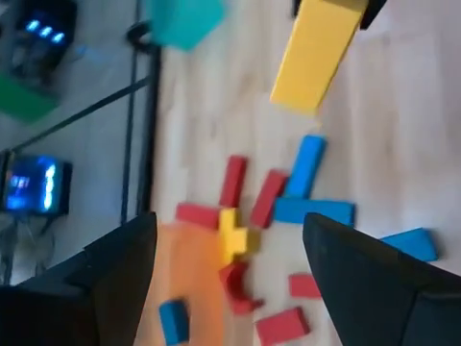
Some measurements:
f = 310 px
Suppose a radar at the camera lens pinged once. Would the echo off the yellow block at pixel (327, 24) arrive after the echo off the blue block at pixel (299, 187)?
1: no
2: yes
1
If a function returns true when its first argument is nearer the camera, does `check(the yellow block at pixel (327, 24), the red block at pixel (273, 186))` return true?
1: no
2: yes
2
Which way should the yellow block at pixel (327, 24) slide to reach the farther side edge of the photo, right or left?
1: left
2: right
1
